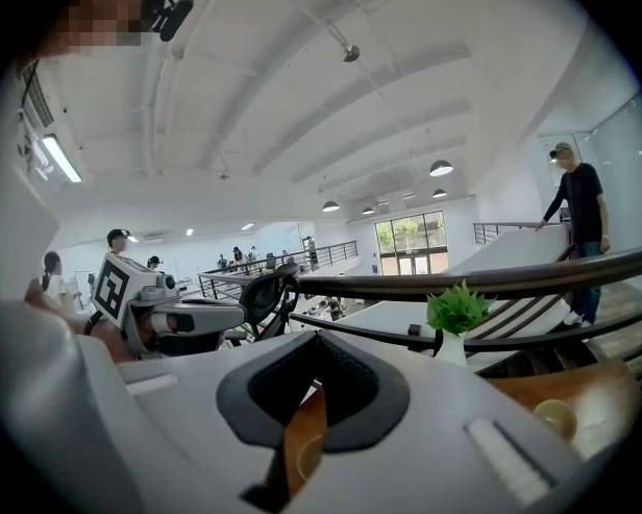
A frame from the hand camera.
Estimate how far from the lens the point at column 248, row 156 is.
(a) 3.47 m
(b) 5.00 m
a
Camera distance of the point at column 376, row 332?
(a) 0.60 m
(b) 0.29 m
a
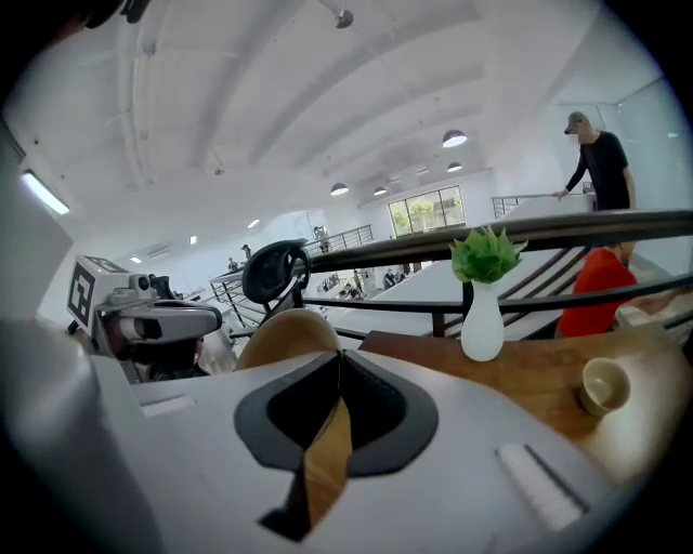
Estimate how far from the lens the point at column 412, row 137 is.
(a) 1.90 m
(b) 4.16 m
b
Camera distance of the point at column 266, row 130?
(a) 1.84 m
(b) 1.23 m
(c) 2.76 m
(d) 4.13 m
c
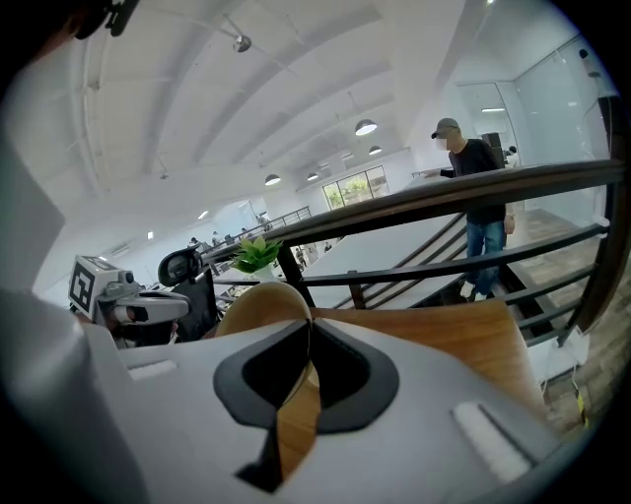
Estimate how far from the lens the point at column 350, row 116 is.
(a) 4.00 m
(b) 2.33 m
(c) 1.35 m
a
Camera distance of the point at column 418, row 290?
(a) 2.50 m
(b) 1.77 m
b
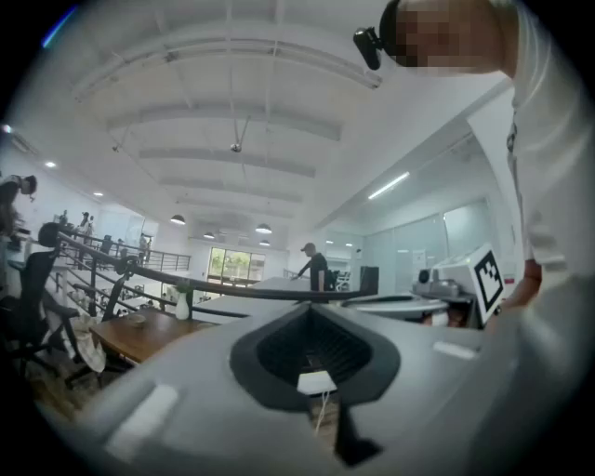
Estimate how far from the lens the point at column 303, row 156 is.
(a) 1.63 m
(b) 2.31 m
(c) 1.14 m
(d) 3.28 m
d
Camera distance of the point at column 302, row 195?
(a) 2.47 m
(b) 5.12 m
b
